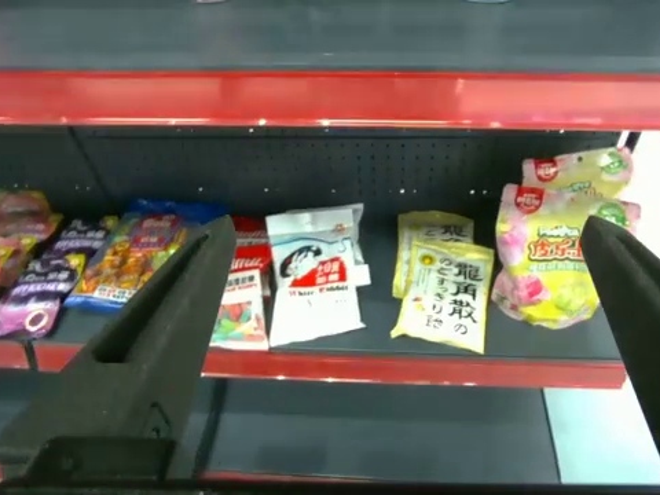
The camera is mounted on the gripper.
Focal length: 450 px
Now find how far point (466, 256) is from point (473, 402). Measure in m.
About 0.447 m

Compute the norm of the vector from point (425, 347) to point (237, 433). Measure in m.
About 0.567 m

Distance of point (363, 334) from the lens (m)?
About 0.667 m

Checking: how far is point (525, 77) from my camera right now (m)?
About 0.315 m

